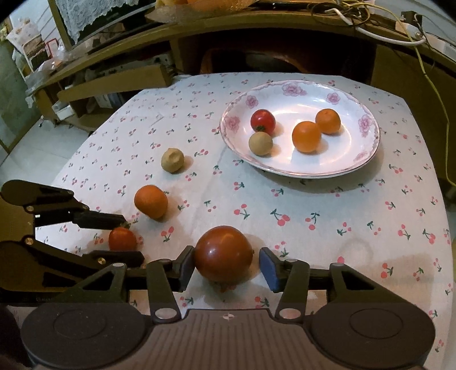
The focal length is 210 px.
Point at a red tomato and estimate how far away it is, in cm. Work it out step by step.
Pixel: (262, 121)
Edge pixels: (250, 118), (275, 124)
Span in the image = √((275 − 250)² + (124 − 118)²) = 26 px
Actual span ≈ 2.8 cm
Distance = focal length × actual span ÷ span in the image = 210 × 2.8 ÷ 26 = 22.6 cm
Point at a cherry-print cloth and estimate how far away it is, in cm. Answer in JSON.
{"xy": [379, 219], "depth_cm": 15.6}
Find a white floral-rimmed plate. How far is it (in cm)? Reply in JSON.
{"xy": [293, 102], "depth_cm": 25.6}
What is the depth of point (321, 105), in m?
0.243
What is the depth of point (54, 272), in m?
0.098
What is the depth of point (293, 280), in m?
0.077
